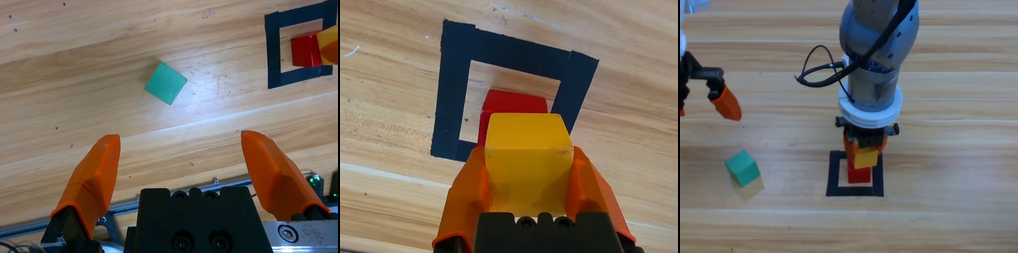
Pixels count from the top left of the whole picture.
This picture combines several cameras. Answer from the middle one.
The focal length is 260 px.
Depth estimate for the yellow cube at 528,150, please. 118 mm
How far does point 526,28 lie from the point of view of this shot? 165 mm
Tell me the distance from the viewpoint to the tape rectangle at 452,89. 185 mm
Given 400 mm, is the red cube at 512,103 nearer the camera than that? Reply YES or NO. YES
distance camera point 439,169 216 mm
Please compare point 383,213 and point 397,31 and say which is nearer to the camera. Point 397,31
